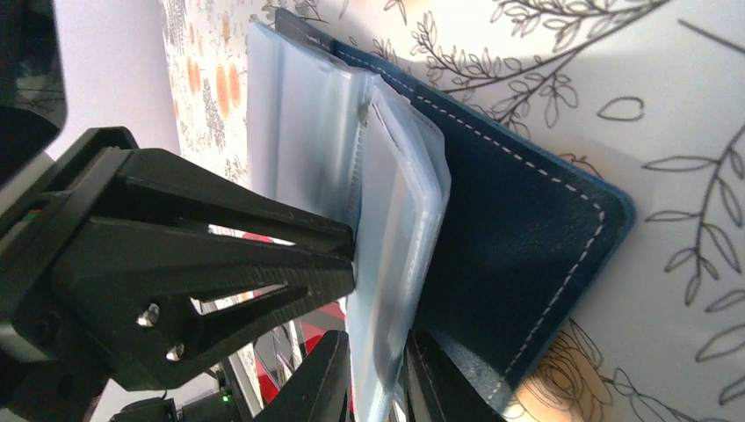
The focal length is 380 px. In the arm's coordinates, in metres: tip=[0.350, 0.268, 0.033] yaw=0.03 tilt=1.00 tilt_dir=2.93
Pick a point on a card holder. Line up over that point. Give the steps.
Card holder: pixel (538, 220)
Spot straight below the gripper: (387, 346)
Error right in the image ≈ 0.026 m
Error up in the image ≈ 0.035 m
Image right, in the arm's axes = (cos(yaw), sin(yaw)) = (cos(0.03), sin(0.03)) = (1.000, 0.030)
Image up, in the arm's axes = (-sin(yaw), cos(yaw)) = (-0.030, 1.000)
Move = error right × image right + error up × image up = 0.026 × (1.000, 0.030) + 0.035 × (-0.030, 1.000) = (0.025, 0.036) m
Target = tip + move = (0.350, 0.268) + (0.025, 0.036) = (0.375, 0.304) m
Distance to move = √(0.025² + 0.036²) = 0.044 m
Lined up to begin with (within 0.02 m)? 0.044 ≥ 0.02, so no
